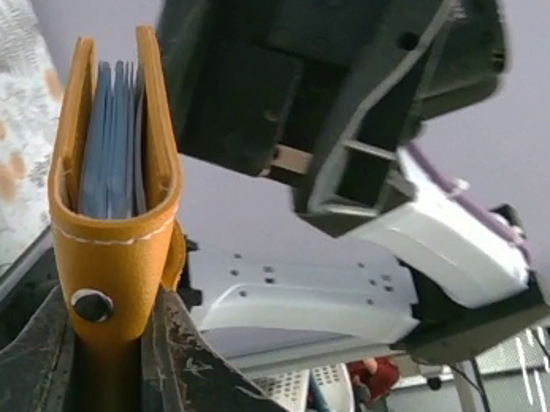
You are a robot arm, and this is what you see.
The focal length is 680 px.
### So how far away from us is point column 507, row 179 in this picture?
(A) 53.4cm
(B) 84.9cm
B

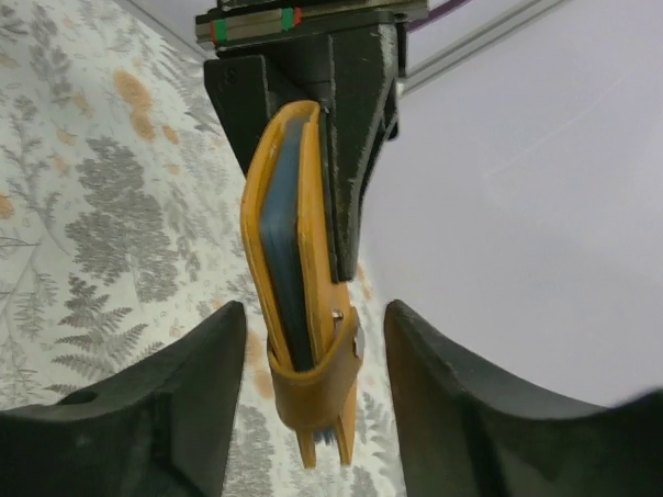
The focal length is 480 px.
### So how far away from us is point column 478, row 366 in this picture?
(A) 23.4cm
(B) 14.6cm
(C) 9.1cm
C

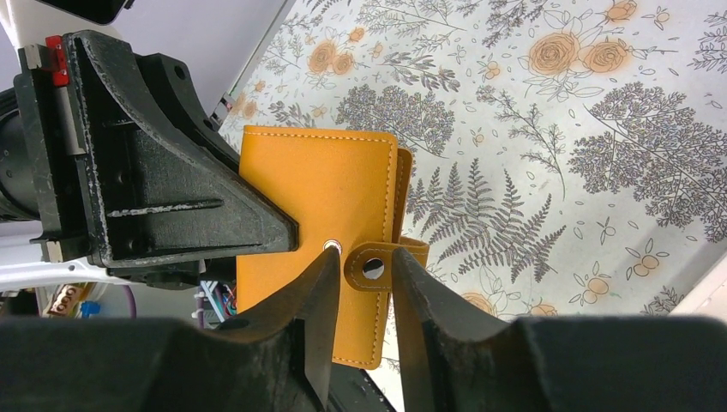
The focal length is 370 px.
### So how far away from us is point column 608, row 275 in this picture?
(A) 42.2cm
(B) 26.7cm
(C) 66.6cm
B

